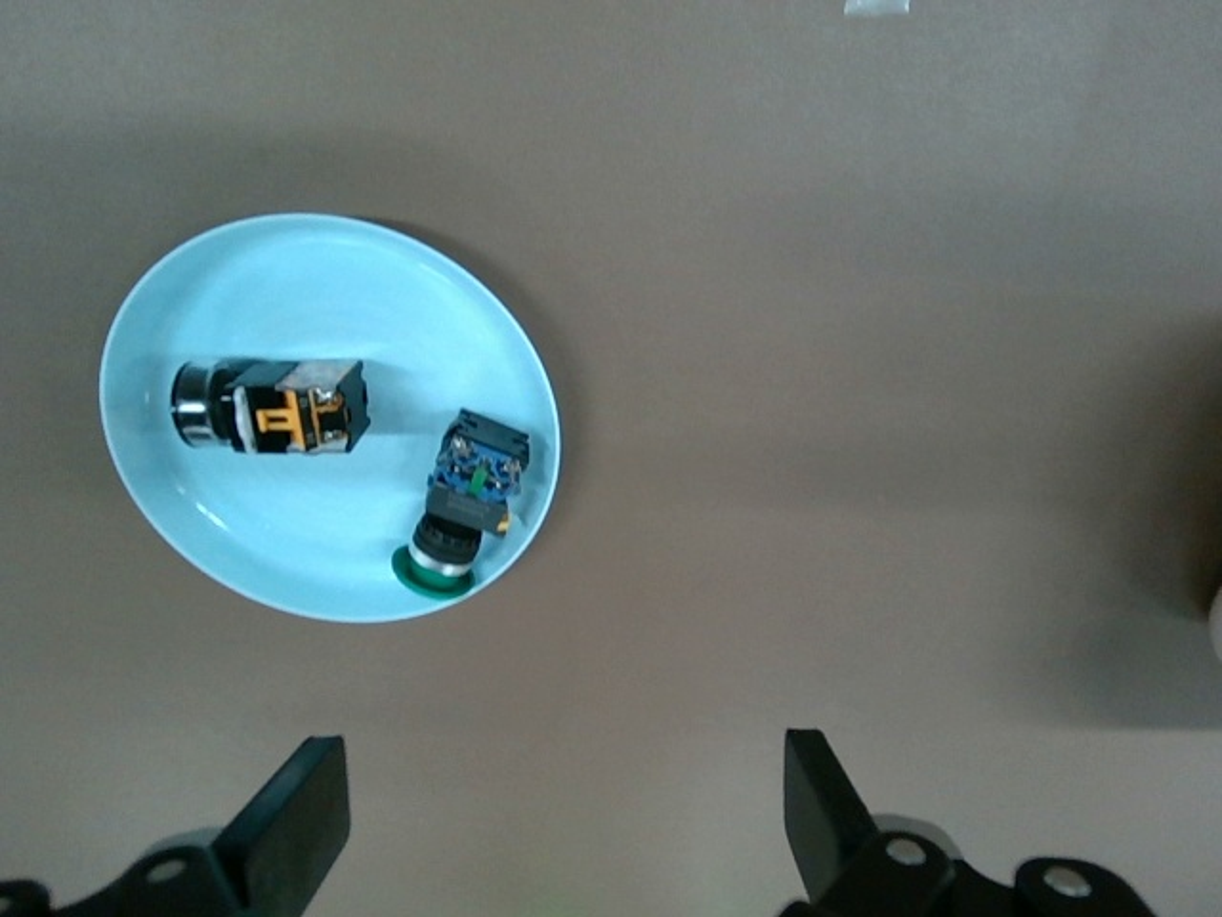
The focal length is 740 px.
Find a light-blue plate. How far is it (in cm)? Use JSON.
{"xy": [325, 256], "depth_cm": 29.1}
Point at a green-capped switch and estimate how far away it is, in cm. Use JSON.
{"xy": [461, 507], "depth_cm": 31.2}
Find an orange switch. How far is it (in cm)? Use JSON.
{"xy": [277, 405], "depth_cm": 28.2}
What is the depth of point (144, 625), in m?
0.367
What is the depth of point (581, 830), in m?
0.454
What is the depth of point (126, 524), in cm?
34.2
